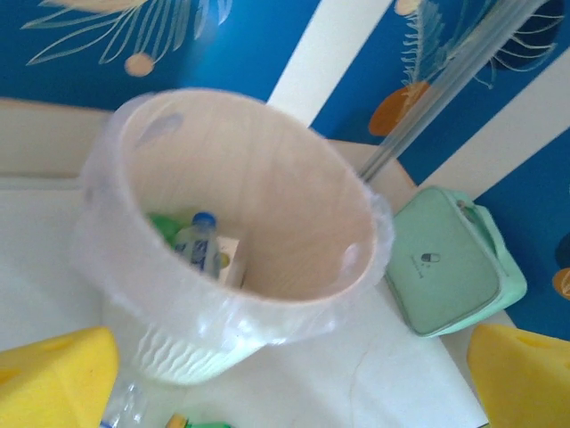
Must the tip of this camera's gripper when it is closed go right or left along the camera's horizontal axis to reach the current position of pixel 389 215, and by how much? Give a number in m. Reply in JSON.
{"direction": "right", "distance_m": 0.112}

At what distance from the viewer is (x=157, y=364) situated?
0.389 meters

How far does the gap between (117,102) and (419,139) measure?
2.187 ft

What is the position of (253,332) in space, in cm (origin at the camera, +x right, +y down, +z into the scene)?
(-2.4, 8.9, 26.3)

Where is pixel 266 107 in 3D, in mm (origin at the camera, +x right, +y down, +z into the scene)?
(-22, -127, 419)

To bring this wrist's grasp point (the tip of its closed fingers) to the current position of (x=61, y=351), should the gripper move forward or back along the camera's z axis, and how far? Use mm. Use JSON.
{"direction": "back", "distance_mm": 17}

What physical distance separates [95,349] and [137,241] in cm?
16.4

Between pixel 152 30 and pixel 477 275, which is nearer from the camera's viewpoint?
pixel 152 30

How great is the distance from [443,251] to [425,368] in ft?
0.764

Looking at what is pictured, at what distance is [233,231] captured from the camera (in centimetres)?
53.7

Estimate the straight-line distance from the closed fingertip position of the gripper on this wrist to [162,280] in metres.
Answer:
0.172

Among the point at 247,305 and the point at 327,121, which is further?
the point at 327,121

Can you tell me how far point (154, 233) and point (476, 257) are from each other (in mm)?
574

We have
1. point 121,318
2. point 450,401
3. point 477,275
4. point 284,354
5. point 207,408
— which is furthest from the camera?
point 450,401

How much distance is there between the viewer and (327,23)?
55.3 cm

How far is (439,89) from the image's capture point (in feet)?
2.553

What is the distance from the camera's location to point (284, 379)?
0.536 metres

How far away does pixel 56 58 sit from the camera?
17.37 inches

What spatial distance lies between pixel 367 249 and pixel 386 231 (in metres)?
0.033

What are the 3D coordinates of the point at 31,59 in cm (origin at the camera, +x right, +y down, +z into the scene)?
(-31.5, -19.1, 43.1)

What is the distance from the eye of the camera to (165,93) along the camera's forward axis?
348 millimetres

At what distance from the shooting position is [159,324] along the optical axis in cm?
26.9

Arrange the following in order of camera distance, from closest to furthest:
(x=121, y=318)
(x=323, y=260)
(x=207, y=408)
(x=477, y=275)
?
(x=121, y=318) < (x=323, y=260) < (x=207, y=408) < (x=477, y=275)

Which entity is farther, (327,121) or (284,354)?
(327,121)

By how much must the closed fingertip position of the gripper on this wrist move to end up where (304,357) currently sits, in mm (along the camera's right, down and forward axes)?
(29, 201, 482)

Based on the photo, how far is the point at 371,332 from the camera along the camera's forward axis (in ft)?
2.218

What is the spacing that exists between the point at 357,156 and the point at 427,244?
0.309 meters
